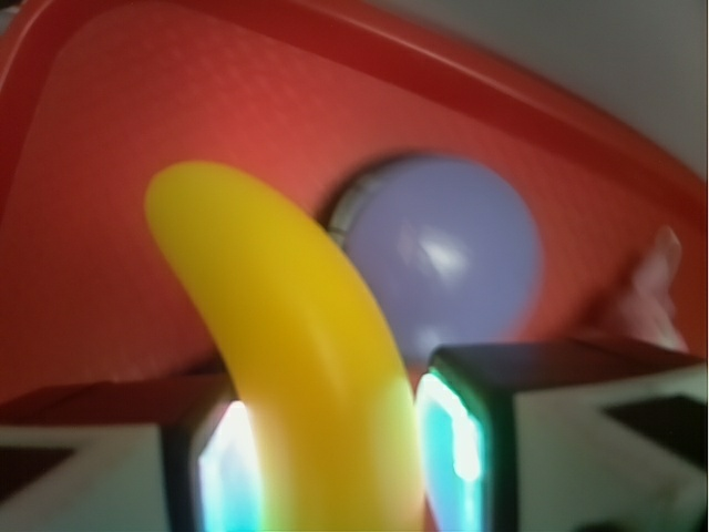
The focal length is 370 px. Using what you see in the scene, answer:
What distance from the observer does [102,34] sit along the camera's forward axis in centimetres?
12.6

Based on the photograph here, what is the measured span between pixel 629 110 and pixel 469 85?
8.4 cm

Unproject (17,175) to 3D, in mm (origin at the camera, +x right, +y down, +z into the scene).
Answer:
(-117, -35, 123)

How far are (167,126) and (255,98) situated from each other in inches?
1.35

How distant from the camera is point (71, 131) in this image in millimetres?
126

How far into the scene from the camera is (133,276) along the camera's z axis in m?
0.131

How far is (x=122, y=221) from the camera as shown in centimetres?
13.0

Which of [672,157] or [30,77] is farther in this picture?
[672,157]

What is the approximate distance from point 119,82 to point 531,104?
16.4 centimetres

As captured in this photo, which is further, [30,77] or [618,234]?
[618,234]

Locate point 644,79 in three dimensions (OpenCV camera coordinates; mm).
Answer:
(133, -83, 141)

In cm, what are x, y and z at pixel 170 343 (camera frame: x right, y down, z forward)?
(-6.2, 2.7, 13.4)

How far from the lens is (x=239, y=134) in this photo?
0.449 feet

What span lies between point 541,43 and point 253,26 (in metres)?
0.116

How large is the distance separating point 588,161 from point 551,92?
39 millimetres

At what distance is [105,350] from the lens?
0.131m

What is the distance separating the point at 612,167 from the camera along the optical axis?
0.165 metres

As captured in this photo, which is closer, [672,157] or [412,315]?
[412,315]

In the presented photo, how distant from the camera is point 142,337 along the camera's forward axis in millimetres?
132

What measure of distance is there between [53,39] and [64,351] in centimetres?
11.5

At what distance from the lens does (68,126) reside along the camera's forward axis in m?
0.125
